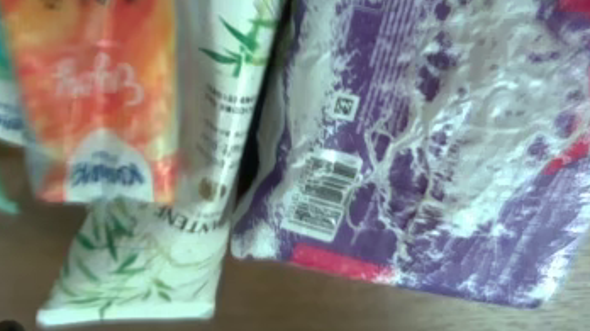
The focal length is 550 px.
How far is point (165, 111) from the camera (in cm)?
16.4
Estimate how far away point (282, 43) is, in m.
0.172
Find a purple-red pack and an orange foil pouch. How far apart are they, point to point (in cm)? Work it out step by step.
Purple-red pack: pixel (478, 55), depth ≈ 16.2 cm
Orange foil pouch: pixel (87, 12), depth ≈ 15.3 cm
Difference across the image ≈ 11.2 cm
Depth difference = 16.2 - 15.3 = 0.9 cm
Straight-line distance = √(difference across the image² + depth difference²) = √(11.2² + 0.9²) = 11.2 cm
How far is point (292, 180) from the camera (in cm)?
17.7
